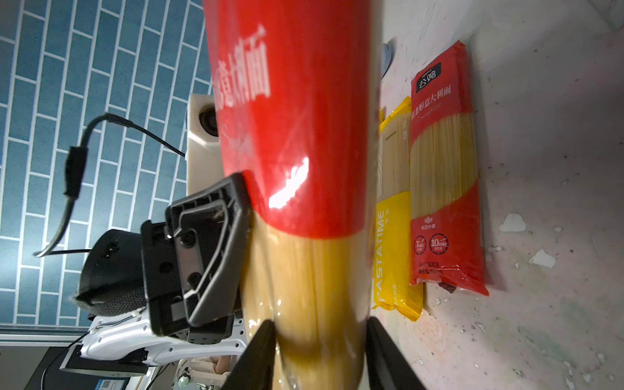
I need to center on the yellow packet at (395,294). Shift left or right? right
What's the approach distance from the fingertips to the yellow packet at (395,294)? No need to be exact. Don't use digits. six inches
